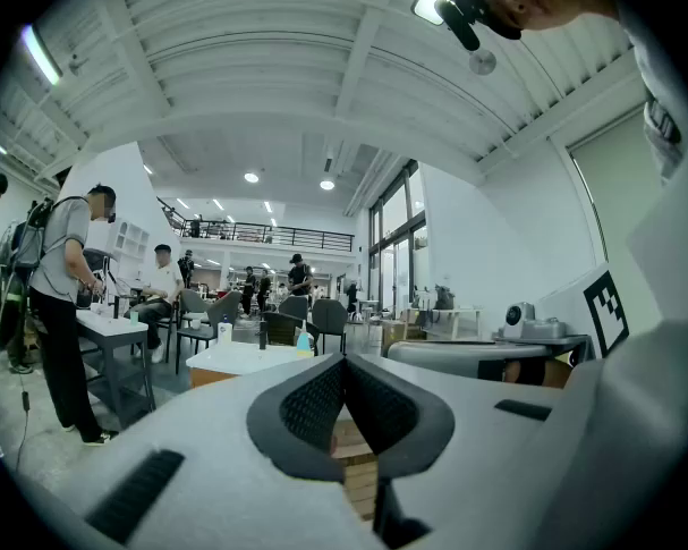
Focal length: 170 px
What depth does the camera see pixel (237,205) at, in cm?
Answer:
About 580.1 cm
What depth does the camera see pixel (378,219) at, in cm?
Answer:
About 582.0 cm
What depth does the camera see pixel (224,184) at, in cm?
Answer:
About 509.0 cm
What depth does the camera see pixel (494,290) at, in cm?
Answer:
About 164.1 cm
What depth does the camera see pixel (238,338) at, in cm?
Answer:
About 275.7 cm
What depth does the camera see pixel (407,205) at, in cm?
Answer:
About 398.1 cm
